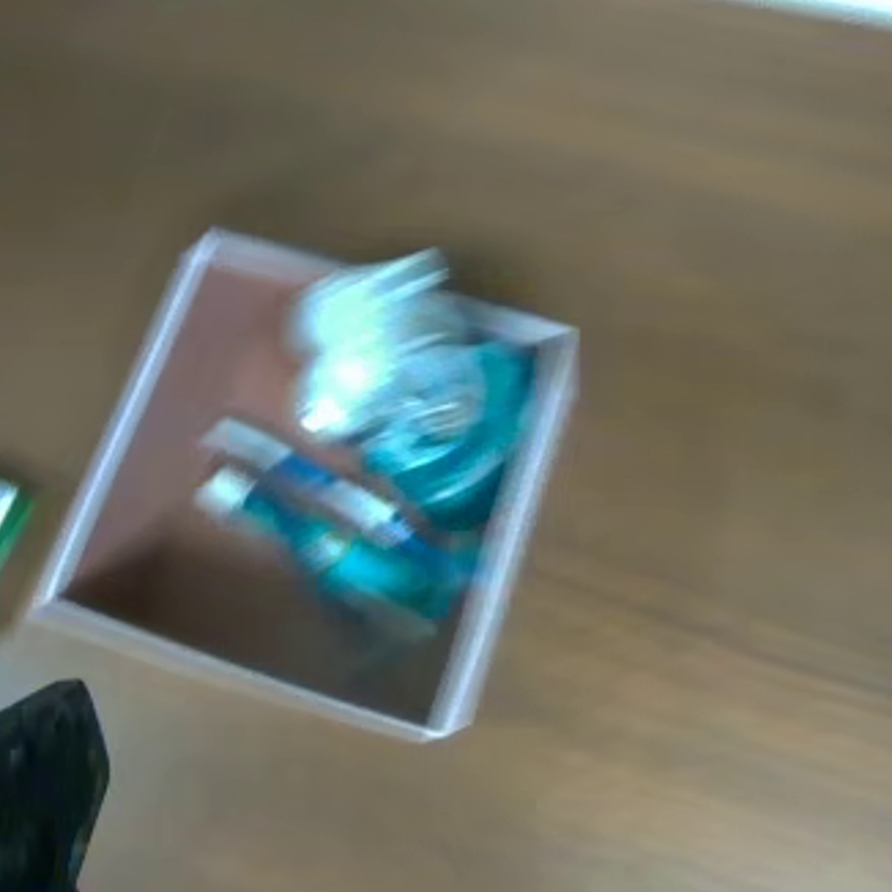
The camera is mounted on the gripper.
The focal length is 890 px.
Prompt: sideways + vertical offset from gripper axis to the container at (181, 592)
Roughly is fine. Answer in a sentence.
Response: It's 19 cm left and 22 cm down.

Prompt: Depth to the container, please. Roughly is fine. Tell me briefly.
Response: Roughly 48 cm.

